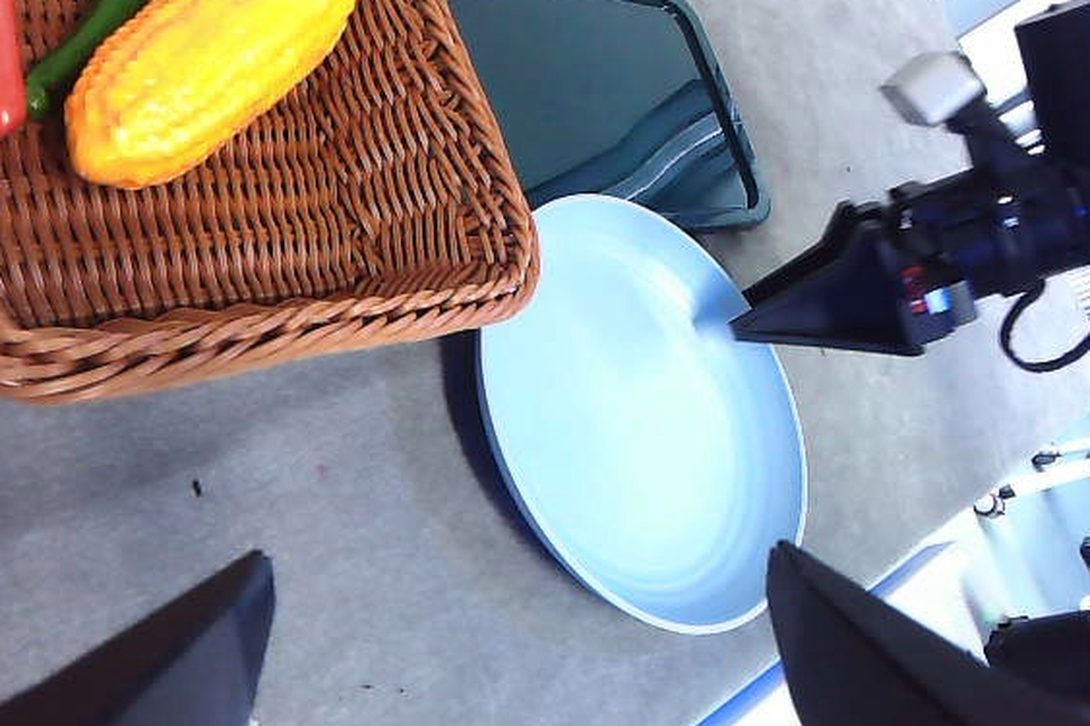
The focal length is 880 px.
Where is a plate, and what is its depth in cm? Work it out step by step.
Position in the image: (645, 430)
Edges: (537, 211), (742, 622)
Span in pixels = sqrt((742 - 537)^2 + (622 - 211)^2) = 459 px
True span ≈ 19.7 cm
Depth = focal length * true span / span in pixels = 880 * 19.7 / 459 = 37.8 cm
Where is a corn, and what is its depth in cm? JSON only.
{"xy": [258, 14], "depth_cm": 28.0}
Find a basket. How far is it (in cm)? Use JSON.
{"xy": [361, 221], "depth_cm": 33.2}
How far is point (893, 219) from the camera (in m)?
0.39
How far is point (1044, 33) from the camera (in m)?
0.35
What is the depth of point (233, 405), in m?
0.29
